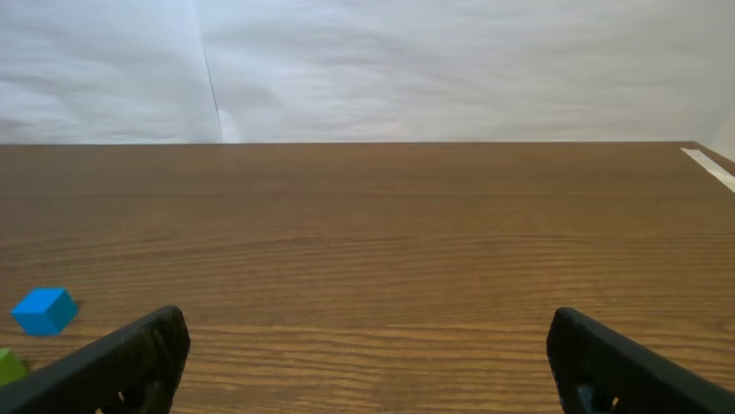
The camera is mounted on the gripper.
sensor-to-spot at (457, 138) distance:
24.9 inches
depth excess of the white wall @ (461, 69) over the blue cube @ (43, 311):
10.8 inches
camera depth of the spot at (650, 55):
21.9 inches
the spot at (293, 271) depth beyond the spot at (306, 359):
3.4 inches
